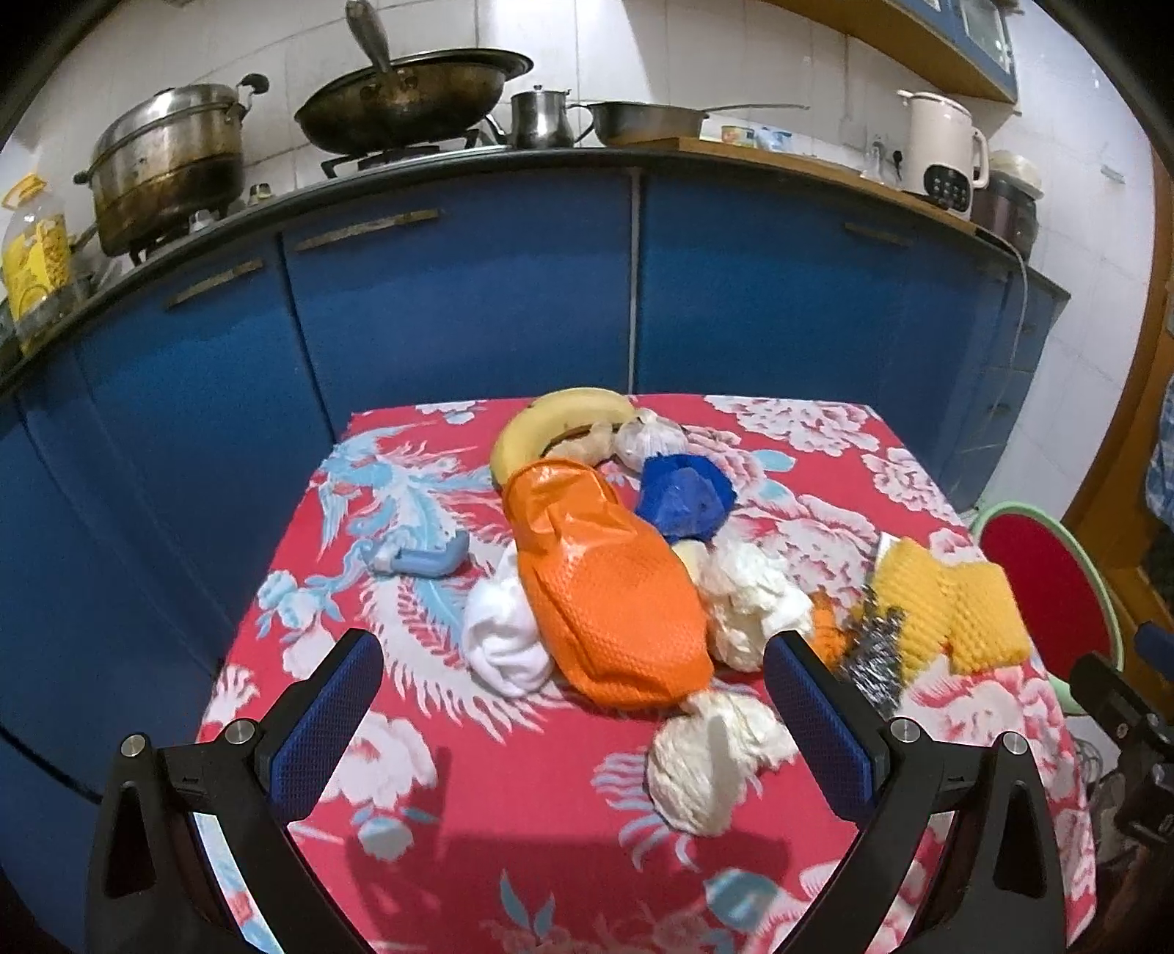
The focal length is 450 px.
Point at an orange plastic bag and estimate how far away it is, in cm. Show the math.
Position in the image: (613, 597)
Opposite edges: (546, 459), (662, 705)
Apparent size = √((662 - 546)² + (705 - 459)²) = 272 px
Actual size ≈ 12.1 cm
Depth = focal length × actual size / apparent size = 450 × 12.1 / 272 = 20.0 cm
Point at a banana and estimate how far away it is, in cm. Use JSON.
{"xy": [552, 415], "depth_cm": 35.9}
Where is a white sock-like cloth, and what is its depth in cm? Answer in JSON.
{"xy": [503, 647], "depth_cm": 19.7}
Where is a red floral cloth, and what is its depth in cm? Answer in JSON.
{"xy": [475, 820], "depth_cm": 16.1}
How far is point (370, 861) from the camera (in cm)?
13.9
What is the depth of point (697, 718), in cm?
16.3
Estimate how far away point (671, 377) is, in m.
0.56
